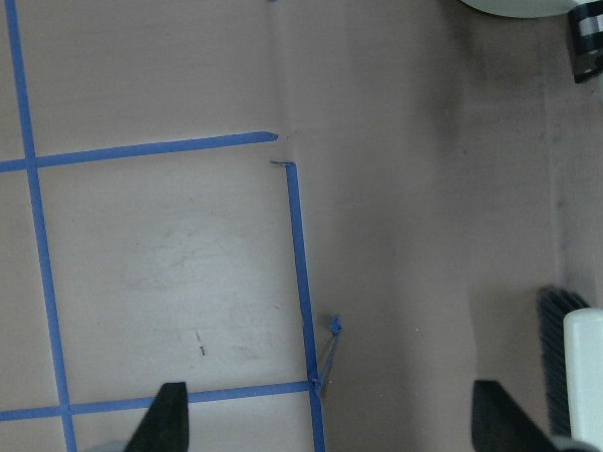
The range from the camera to point [194, 154] is 43 centimeters.
In camera coordinates, point [381, 160] has a depth of 43 centimeters.
Looking through the camera, point [594, 94] is about 43 centimeters away.
From where the picture was taken, point [524, 3] is about 38 centimeters away.
The actual distance between point [381, 160] and point [594, 94] is close to 20 centimeters.
Point [583, 400] is at a depth of 39 centimeters.
Point [583, 400] lies at a distance from point [524, 3] of about 33 centimeters.
